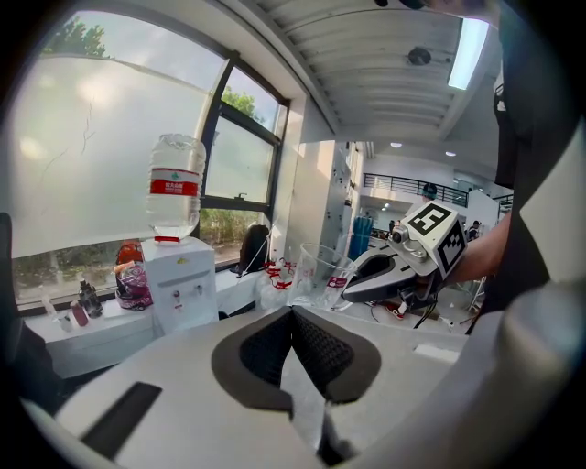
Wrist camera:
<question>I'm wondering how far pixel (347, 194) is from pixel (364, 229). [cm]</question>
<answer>127.3 centimetres</answer>
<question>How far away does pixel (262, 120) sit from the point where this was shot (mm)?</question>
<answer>1392 millimetres</answer>
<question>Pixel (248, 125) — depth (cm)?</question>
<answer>115.3 centimetres</answer>
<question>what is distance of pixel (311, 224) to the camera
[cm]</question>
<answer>147.1 centimetres</answer>
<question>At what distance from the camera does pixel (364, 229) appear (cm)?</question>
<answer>296.2 centimetres</answer>
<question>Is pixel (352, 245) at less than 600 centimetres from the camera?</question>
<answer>Yes</answer>
